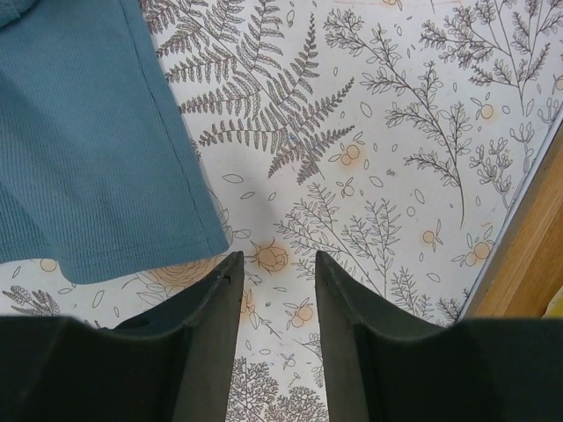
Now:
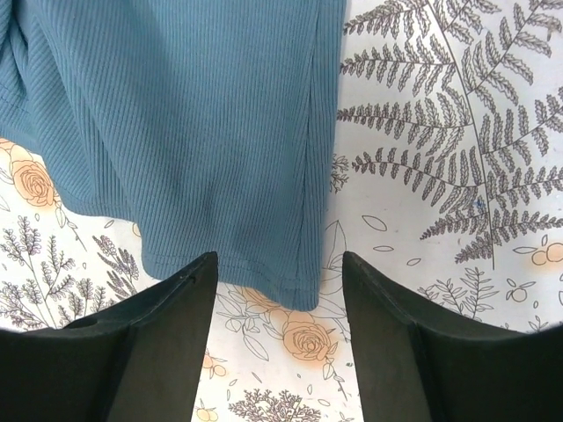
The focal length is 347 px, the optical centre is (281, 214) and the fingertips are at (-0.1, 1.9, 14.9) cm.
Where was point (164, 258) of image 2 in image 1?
[84, 259]
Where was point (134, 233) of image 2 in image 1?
[43, 270]
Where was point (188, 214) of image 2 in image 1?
[91, 212]
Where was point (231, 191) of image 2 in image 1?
[121, 185]
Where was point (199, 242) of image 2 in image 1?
[109, 235]
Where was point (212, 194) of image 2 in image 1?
[106, 191]
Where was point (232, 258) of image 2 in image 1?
[146, 245]
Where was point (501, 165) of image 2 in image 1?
[292, 108]
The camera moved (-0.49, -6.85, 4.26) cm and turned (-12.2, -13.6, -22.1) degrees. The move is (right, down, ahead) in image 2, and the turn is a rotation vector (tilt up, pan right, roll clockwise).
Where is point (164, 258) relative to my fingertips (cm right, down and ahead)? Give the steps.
Match in image 1: (84, 259)
Lens distortion: small
With the camera's turn undone = (84, 259) rotated by (12.2, 13.6, 22.1) degrees = (189, 129)
Shift in y = 129 - 258 = -129 px
Pixels from centre = 129 - 214 = -85 px
Depth = (focal length * move down - pixels from centre * move ahead) / shift = (347 * (-6.85) - (-85) * 4.26) / (-129) = (-2376.95 - (-362.1)) / (-129) = -2014.85 / (-129) = 15.6 cm
Right of the camera = (x - centre x) * depth / focal length = (164 - 281) * 15.6 / 347 = -5.3 cm
Down from the camera = (y - centre y) * depth / focal length = (258 - 214) * 15.6 / 347 = 2.0 cm
Offset = (right, down, depth) - fingertips = (-5.3, 2.0, 15.6) - (-0.1, 1.9, 14.9) = (-5.2, 0.1, 0.7) cm
Between the fingers? no
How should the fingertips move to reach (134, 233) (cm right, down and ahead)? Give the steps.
Match in image 1: (43, 270)
Lens distortion: small
With the camera's turn undone = (43, 270) rotated by (12.2, 13.6, 22.1) degrees = (155, 126)
Shift in y = 126 - 233 = -107 px
Pixels from centre = 126 - 214 = -88 px
Depth = (focal length * move down - pixels from centre * move ahead) / shift = (347 * (-6.85) - (-88) * 4.26) / (-107) = (-2376.95 - (-374.88)) / (-107) = -2002.07 / (-107) = 18.7 cm
Right of the camera = (x - centre x) * depth / focal length = (134 - 281) * 18.7 / 347 = -7.9 cm
Down from the camera = (y - centre y) * depth / focal length = (233 - 214) * 18.7 / 347 = 1.0 cm
Offset = (right, down, depth) - fingertips = (-7.9, 1.0, 18.7) - (-0.1, 1.9, 14.9) = (-7.8, -0.9, 3.8) cm
Between the fingers? no
